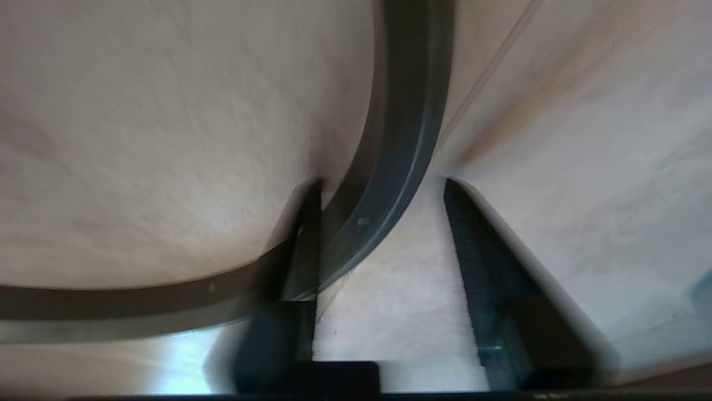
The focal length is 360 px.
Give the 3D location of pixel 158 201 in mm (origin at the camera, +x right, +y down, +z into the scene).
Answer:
(-69, 1, 125)

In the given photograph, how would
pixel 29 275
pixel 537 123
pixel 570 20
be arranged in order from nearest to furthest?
pixel 570 20 < pixel 537 123 < pixel 29 275

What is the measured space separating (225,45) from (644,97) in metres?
0.12

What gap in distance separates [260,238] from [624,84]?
0.438ft

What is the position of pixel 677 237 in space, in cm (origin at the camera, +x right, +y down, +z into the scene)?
(16.2, 1.9, 17.8)

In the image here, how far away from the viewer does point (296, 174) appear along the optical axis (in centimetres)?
11.9

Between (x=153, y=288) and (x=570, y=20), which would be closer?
(x=570, y=20)

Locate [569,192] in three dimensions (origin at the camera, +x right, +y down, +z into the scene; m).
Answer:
(0.089, -0.003, 0.147)

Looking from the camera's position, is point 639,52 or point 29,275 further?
point 29,275

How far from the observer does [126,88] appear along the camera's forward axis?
9.4cm

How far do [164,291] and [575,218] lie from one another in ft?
0.63

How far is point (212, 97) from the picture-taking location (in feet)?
0.32

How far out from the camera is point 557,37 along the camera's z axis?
0.09 metres

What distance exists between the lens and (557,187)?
5.65 inches

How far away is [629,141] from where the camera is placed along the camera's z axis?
0.13 m

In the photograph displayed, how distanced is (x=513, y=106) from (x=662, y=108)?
0.174ft

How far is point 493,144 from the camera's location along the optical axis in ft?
0.40

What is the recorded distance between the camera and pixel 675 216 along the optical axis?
0.542ft

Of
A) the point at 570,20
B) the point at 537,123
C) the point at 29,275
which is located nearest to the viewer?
the point at 570,20

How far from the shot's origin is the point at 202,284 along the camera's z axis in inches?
6.37

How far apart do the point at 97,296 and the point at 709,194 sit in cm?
28.3

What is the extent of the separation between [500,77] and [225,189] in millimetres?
95

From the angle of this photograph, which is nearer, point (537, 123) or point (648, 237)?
point (537, 123)
